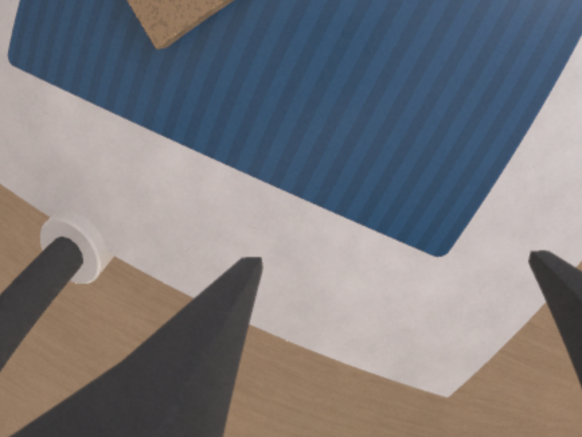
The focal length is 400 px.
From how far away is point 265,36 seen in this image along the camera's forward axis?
0.317 meters

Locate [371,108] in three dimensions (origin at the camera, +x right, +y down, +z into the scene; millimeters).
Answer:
(69, -96, 336)

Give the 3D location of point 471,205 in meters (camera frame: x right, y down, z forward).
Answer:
(0.176, -0.012, 0.367)

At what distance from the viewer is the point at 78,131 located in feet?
1.235

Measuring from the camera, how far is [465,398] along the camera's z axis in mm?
1756

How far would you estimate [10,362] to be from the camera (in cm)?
209.1

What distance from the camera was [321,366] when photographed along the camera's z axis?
1.702 meters

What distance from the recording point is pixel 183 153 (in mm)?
376

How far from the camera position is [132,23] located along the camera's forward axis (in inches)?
12.64

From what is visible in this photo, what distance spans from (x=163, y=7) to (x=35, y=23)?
0.166m

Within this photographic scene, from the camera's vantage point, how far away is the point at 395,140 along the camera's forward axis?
1.137ft

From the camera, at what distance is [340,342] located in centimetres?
46.7

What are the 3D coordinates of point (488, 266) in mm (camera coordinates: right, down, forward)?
(213, 55, 398)
